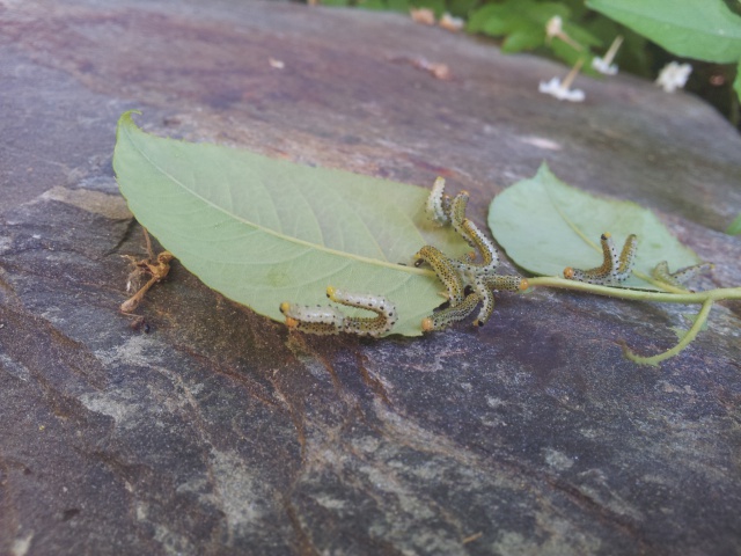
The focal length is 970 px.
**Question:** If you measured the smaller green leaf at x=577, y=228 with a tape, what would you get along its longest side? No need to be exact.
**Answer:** Roughly 3 centimeters.

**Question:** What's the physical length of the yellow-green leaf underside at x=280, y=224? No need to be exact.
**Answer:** 5 centimeters or so.

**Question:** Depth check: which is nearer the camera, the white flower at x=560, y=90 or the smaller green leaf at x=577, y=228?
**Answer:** It looks like the smaller green leaf is nearer.

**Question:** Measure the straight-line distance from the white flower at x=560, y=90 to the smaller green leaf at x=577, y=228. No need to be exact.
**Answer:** About 11 centimeters, straight-line.

